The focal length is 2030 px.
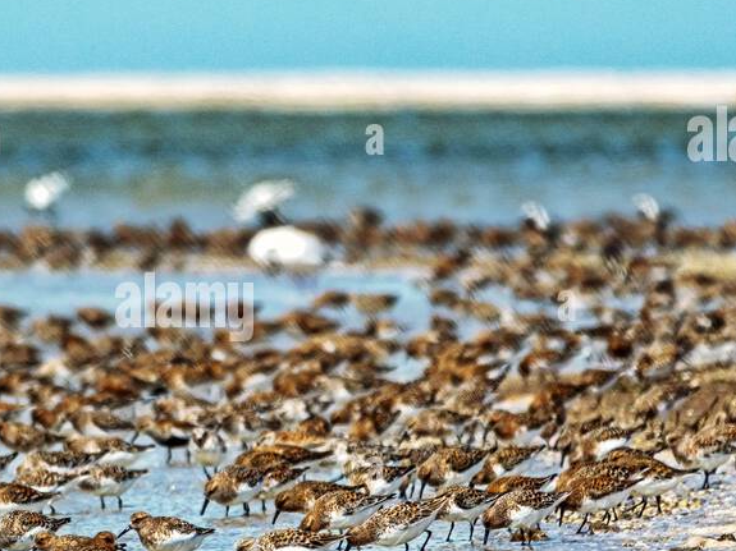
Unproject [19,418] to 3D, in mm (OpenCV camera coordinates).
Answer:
(-2765, 1137, 16000)

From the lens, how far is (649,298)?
879 inches

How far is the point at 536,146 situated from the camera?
63685 mm

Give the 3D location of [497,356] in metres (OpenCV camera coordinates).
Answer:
(1.14, 0.71, 18.10)

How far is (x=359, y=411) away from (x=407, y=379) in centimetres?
310

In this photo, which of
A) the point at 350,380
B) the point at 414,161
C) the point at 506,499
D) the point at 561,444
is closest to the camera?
the point at 506,499

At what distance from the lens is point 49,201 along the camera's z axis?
3766 centimetres

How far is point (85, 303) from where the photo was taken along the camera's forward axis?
25.4 m

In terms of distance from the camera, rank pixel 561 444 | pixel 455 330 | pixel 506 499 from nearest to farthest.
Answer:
pixel 506 499 < pixel 561 444 < pixel 455 330

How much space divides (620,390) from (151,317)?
866cm

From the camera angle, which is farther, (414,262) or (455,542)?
(414,262)

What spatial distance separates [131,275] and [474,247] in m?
5.58

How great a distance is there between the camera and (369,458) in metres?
12.4

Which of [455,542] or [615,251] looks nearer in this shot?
[455,542]

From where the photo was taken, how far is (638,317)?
68.9 feet

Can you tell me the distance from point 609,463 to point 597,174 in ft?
132

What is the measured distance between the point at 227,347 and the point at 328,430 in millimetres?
5151

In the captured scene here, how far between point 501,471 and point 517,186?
115 ft

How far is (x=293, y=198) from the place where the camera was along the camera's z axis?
1733 inches

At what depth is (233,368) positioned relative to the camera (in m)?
17.0

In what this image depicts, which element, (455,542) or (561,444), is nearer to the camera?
(455,542)

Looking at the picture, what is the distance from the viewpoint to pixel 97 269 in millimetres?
30295

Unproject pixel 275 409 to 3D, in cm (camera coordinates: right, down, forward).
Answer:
(-68, 100, 1511)
